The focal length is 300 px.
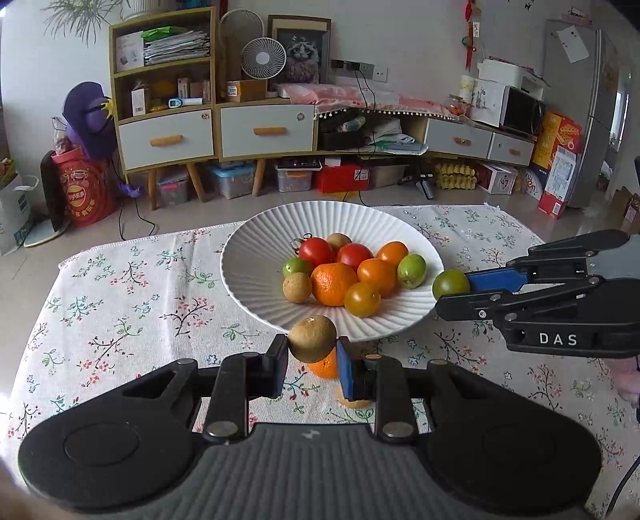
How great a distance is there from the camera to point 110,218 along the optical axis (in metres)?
1.04

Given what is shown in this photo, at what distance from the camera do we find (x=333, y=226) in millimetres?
344

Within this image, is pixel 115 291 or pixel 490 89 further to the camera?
pixel 490 89

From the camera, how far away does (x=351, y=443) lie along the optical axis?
5.6 cm

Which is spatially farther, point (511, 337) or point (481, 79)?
point (481, 79)

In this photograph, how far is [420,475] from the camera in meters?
0.04

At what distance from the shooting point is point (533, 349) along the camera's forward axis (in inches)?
4.30

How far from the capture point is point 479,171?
1.49 meters

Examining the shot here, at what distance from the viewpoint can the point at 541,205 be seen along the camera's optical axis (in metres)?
1.47

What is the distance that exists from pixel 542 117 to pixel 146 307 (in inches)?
84.33

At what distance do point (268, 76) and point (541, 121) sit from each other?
1652mm

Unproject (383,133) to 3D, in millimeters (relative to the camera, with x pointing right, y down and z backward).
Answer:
(317, -618, -1189)

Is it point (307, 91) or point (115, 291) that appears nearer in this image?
point (115, 291)

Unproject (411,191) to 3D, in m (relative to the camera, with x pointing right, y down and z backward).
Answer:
(0.486, -0.401, -1.352)

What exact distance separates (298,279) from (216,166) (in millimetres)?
1059

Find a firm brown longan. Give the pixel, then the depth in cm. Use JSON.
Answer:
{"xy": [312, 338], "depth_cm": 14.7}

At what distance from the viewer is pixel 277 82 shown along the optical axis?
3.644ft

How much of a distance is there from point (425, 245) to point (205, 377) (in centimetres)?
26.4
